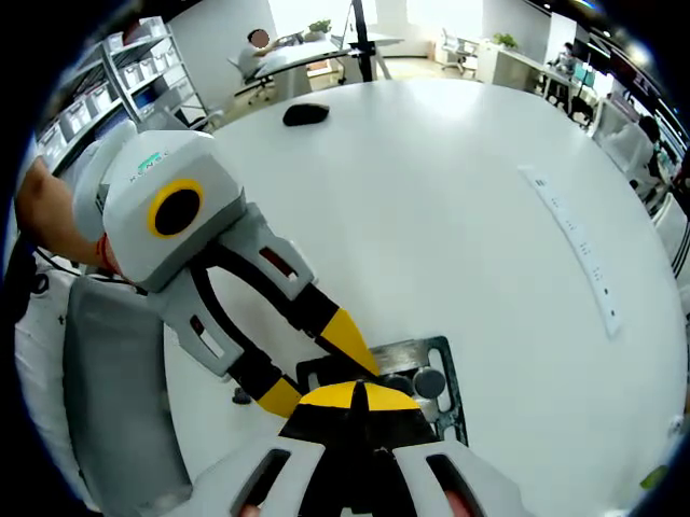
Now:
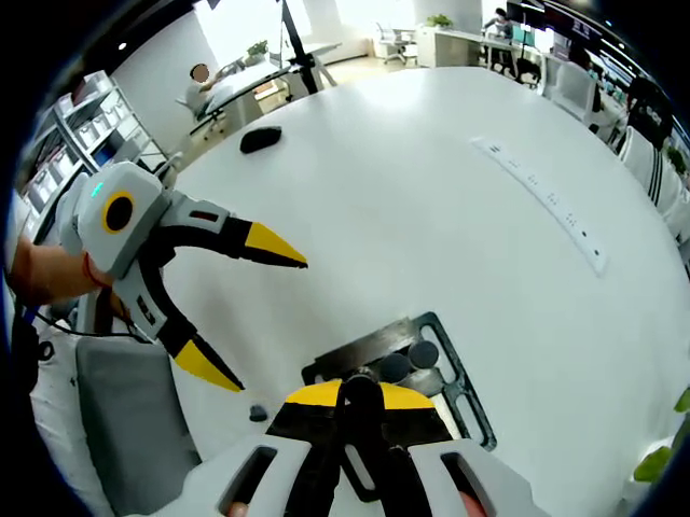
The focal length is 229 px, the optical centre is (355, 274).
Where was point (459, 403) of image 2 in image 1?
[447, 433]
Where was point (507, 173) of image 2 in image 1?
[546, 211]
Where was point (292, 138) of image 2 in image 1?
[338, 121]
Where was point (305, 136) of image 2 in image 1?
[352, 122]
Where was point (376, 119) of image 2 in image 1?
[428, 122]
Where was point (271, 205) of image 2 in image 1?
[302, 184]
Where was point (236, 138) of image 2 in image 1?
[281, 108]
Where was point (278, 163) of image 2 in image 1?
[319, 143]
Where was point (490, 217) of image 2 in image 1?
[521, 251]
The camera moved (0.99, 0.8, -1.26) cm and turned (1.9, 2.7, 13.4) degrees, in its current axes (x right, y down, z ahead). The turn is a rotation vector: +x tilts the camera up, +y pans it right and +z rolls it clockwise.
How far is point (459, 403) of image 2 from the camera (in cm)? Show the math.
Match in image 1: (447, 433)
Lens distortion: too large to triangulate
Depth by eye ≈ 16.3 cm
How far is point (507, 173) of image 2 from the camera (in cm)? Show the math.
Match in image 1: (546, 211)
Lens distortion: too large to triangulate
Depth by eye ≈ 26.4 cm
